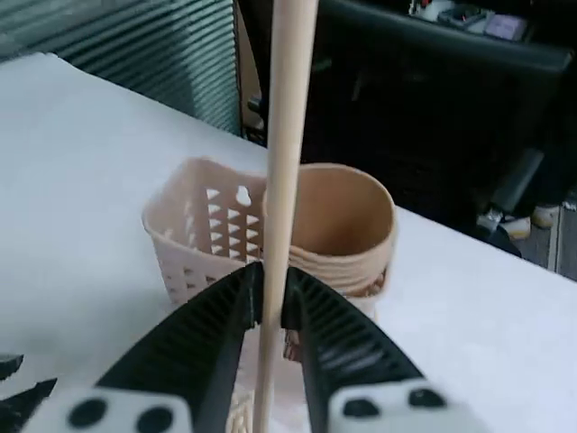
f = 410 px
Of the two, the spot at 27,364 and the spot at 281,311, which one is farther back? the spot at 27,364
Next: the spot at 436,69 or the spot at 206,349, which is closer to the camera? the spot at 206,349
Could you tell me how far apart the spot at 389,305 and the spot at 433,290 really are? 5.0 centimeters
If I drew a straight line from the spot at 436,69 to the spot at 220,39, how long would it be? 74.0 centimeters
Could you tell me how far apart the spot at 281,311 and the spot at 27,364 really are? 29.7 centimeters
